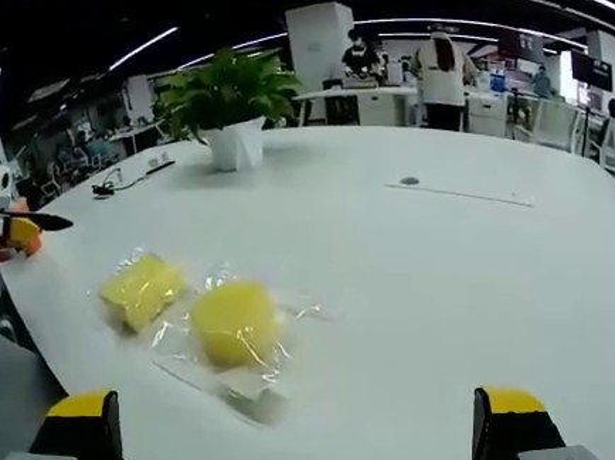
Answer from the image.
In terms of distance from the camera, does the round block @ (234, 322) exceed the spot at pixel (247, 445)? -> Yes.
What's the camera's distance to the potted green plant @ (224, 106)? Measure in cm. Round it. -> Approx. 66 centimeters.
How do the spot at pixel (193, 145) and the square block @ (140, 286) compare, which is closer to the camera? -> The square block @ (140, 286).
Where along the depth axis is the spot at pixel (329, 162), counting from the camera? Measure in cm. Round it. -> Approx. 72 centimeters.
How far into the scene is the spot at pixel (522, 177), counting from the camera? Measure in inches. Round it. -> Approx. 22 inches.
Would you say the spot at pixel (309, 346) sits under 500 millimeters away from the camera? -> Yes.
